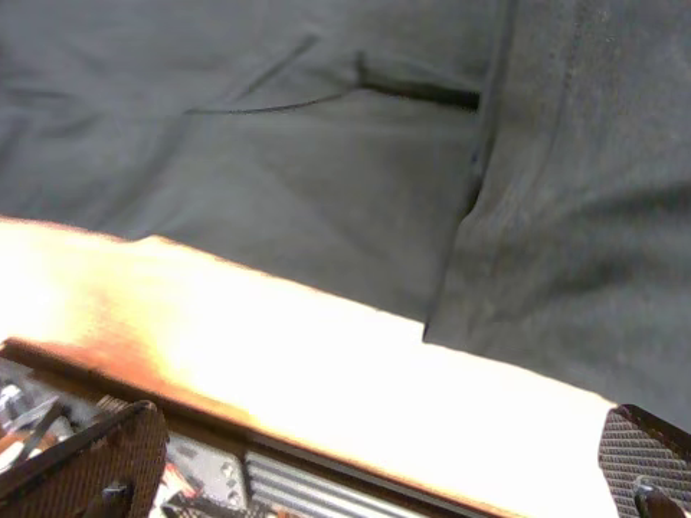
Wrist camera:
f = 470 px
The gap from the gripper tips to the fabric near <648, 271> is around 0.146 m.
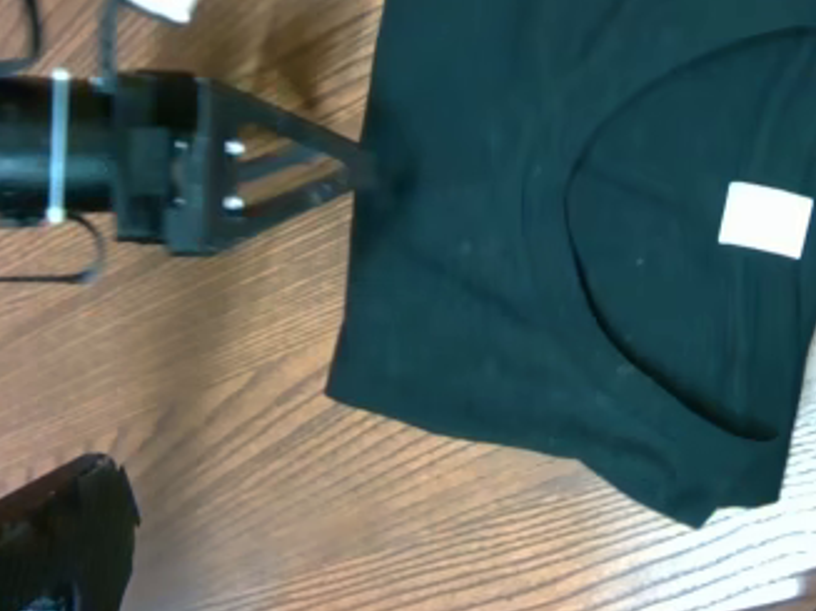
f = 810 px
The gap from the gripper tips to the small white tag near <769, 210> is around 0.274 m.
